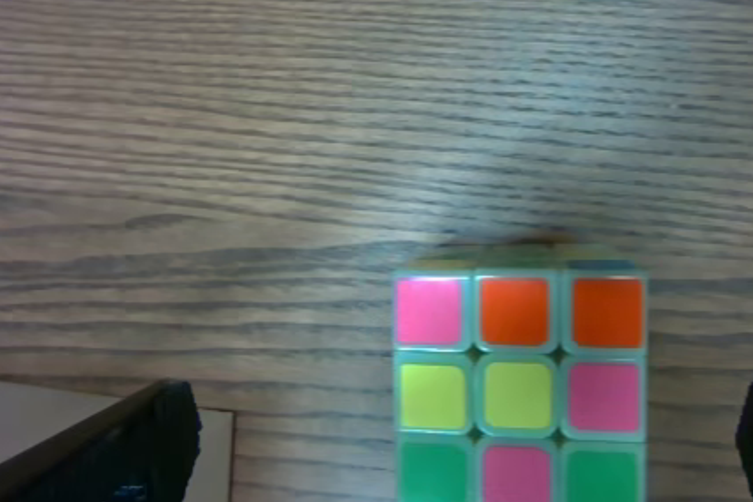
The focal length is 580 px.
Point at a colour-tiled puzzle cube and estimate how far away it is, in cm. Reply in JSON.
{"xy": [518, 313], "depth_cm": 12.5}
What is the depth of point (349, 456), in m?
0.190
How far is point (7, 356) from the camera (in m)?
0.206
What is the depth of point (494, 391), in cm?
12.6
